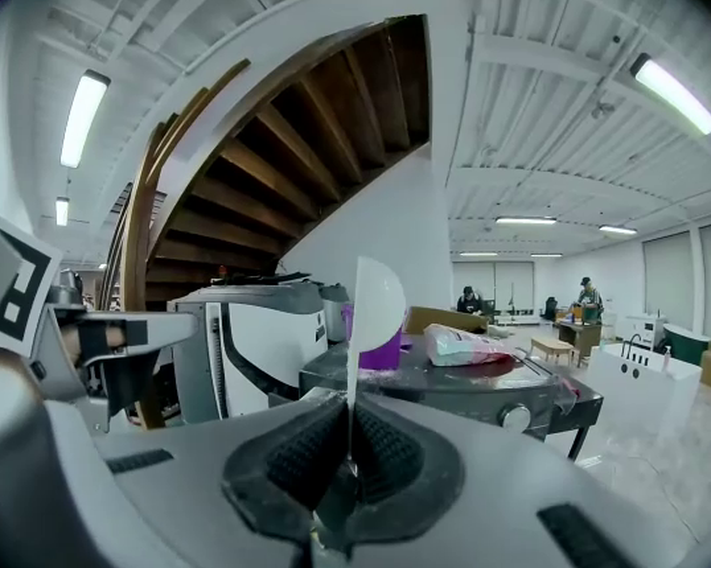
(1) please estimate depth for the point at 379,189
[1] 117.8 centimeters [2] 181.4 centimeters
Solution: [2] 181.4 centimeters
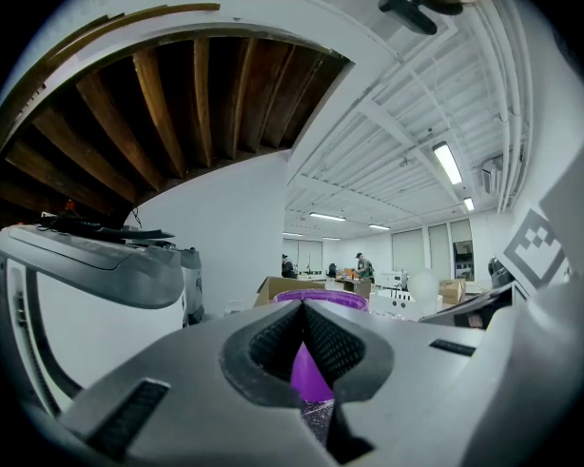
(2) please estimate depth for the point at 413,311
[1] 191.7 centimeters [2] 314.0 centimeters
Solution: [1] 191.7 centimeters
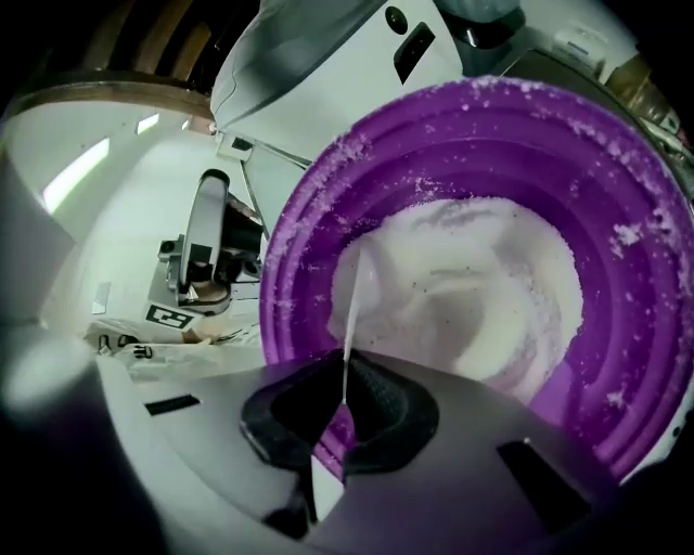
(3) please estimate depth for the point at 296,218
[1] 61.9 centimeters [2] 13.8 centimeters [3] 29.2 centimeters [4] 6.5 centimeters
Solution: [4] 6.5 centimeters
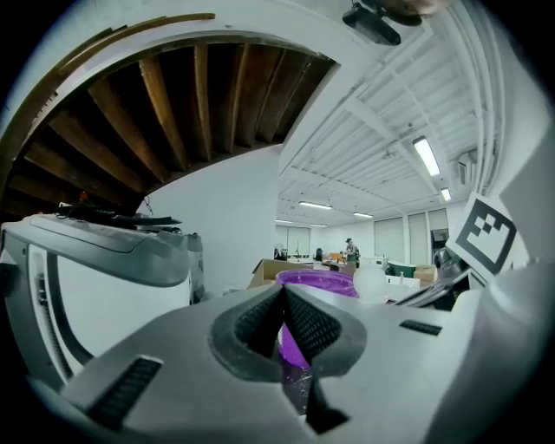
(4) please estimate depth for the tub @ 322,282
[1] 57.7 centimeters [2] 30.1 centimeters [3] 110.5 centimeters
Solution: [2] 30.1 centimeters
